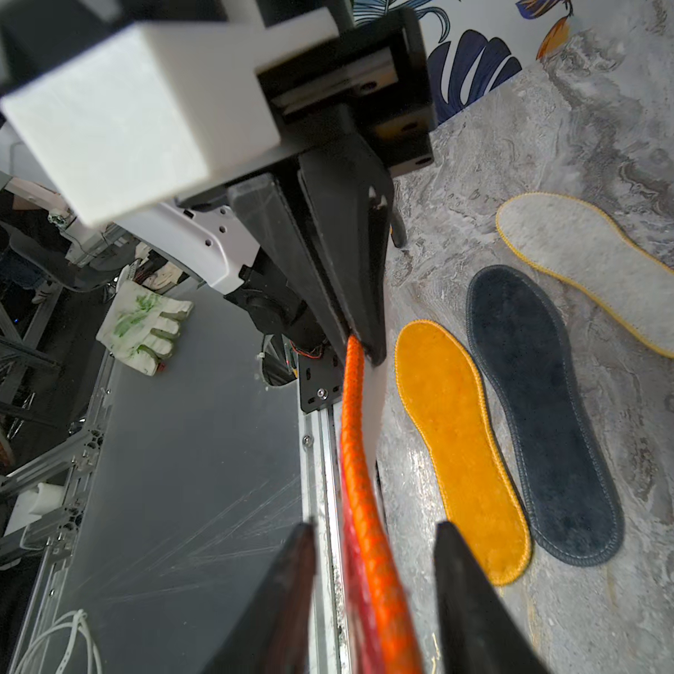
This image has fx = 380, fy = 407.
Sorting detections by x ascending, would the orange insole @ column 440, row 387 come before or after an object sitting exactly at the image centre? after
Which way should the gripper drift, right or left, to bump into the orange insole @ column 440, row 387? right
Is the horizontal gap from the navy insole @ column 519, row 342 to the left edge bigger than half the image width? yes
